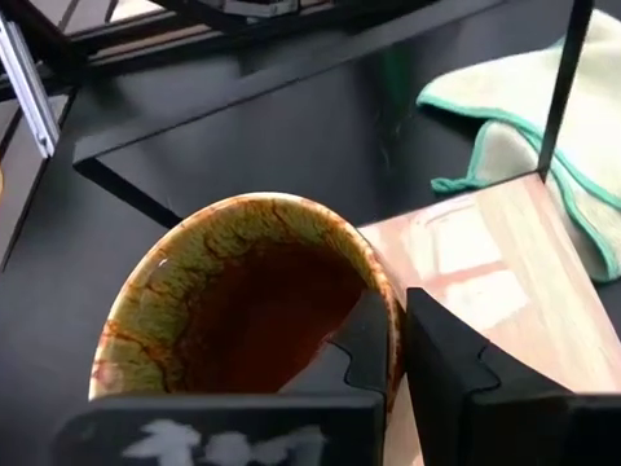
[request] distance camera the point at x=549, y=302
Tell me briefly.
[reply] Relative to the camera, the point at x=549, y=302 sits at a depth of 8.3 inches.
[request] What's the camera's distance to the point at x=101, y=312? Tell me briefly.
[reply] The point at x=101, y=312 is at a depth of 14.8 inches.
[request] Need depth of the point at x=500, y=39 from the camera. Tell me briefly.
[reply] The point at x=500, y=39 appears at a camera distance of 13.8 inches.
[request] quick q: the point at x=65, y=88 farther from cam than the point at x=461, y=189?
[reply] Yes.
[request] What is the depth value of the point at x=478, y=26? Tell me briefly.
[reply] The z-distance from the camera to the point at x=478, y=26 is 14.4 inches.
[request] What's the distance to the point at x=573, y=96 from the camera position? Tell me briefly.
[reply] The point at x=573, y=96 has a depth from the camera of 10.9 inches.
